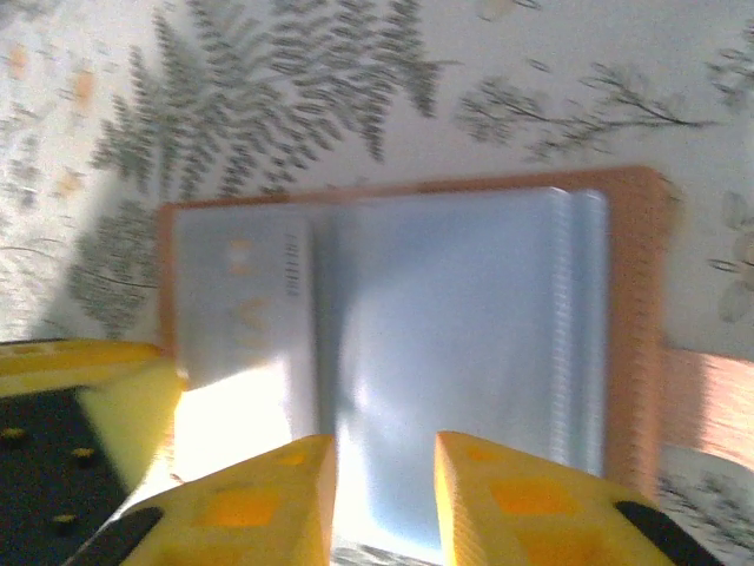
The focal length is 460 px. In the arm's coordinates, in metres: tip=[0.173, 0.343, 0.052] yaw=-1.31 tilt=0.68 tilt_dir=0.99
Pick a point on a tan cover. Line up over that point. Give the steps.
Tan cover: at (643, 307)
Where the gripper would land: (437, 424)
Gap right in the image ~ 0.048 m
Gap up in the image ~ 0.030 m
Image right, in the arm's axes = (cos(yaw), sin(yaw)) = (cos(-1.31), sin(-1.31)) = (0.258, -0.966)
Image up, in the arm's axes = (-sin(yaw), cos(yaw)) = (0.966, 0.258)
Move = gap right * image right + gap up * image up = 0.048 * (0.258, -0.966) + 0.030 * (0.966, 0.258) = (0.041, -0.039) m
New position = tip + move = (0.173, 0.343) + (0.041, -0.039) = (0.214, 0.304) m
Distance to move = sqrt(0.041**2 + (-0.039)**2) = 0.057 m
Lined up before the move (within 0.02 m)? 0.057 >= 0.02, so no
